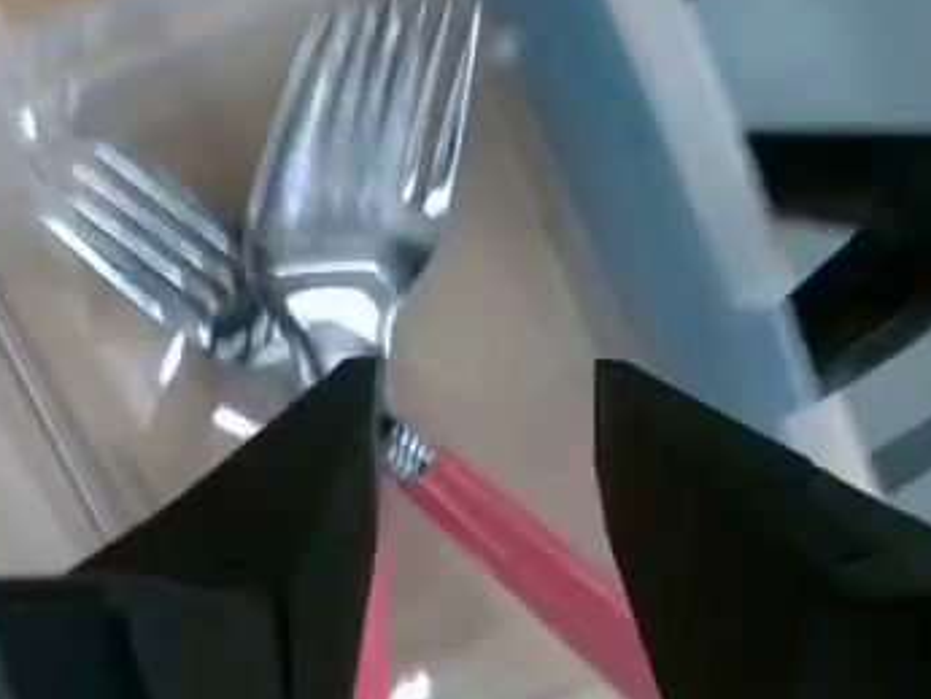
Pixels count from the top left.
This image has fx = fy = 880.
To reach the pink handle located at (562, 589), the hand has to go right.
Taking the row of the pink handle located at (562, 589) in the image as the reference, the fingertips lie above it.
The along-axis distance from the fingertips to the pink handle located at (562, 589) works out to 4.6 centimetres.
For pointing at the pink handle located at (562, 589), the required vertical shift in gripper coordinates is down.
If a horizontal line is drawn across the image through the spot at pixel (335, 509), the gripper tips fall above it.
